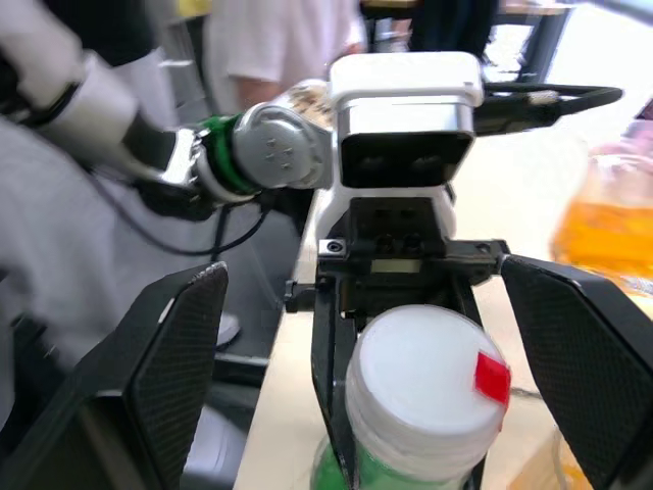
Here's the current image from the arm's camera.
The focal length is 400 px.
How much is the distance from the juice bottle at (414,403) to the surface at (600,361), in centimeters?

3.5

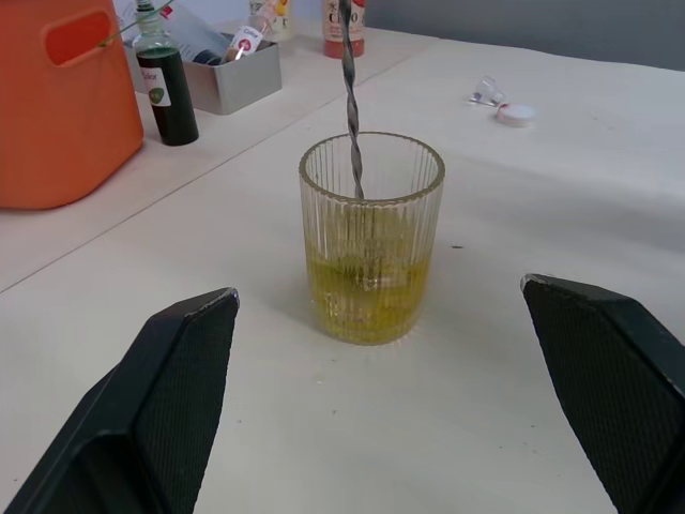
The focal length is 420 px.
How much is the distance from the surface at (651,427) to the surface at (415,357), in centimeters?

16.7

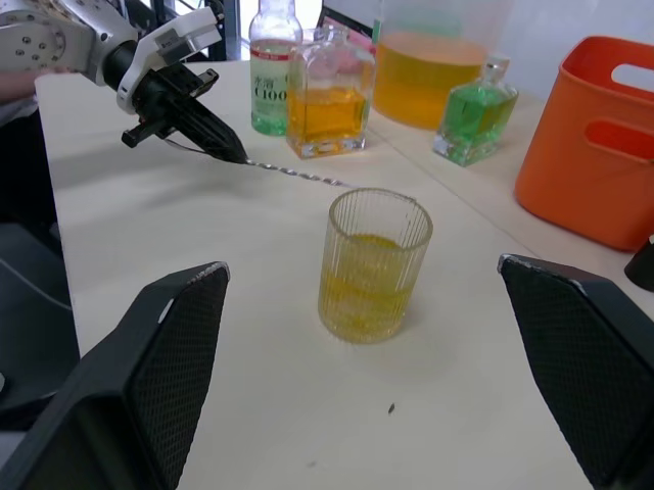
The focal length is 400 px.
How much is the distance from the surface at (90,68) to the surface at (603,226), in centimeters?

52.5

